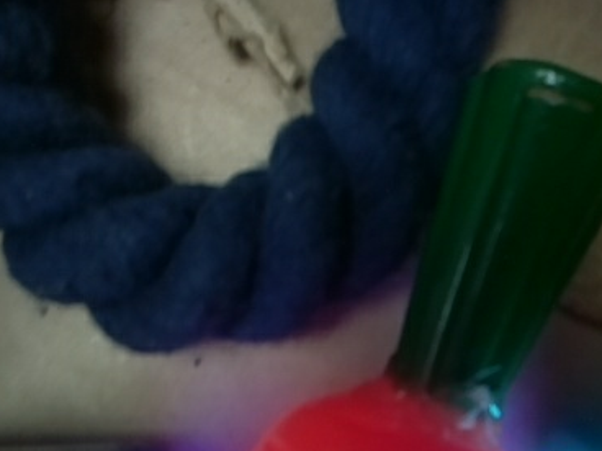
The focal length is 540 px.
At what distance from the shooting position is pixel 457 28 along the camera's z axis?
6.4 centimetres

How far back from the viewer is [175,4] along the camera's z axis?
2.78 inches

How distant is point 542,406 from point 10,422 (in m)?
0.065

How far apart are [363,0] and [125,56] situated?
3.0 centimetres

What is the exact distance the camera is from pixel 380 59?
0.209 feet

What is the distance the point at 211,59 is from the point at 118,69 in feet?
0.038

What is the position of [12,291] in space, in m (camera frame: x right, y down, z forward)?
(-0.035, 0.008, 0.066)

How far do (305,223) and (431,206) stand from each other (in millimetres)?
15

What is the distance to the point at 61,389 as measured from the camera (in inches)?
2.52

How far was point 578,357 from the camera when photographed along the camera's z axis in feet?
0.208

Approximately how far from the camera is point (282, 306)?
58 mm

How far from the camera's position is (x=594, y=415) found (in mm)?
62

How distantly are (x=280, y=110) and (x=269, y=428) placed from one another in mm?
39

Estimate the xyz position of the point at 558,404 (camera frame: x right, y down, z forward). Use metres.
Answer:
(0.032, 0.022, 0.063)

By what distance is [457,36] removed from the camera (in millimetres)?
64

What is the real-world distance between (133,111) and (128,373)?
0.032 metres

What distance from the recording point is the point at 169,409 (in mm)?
63

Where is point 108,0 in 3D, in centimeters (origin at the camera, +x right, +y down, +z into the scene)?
(-2.4, -2.8, 7.1)
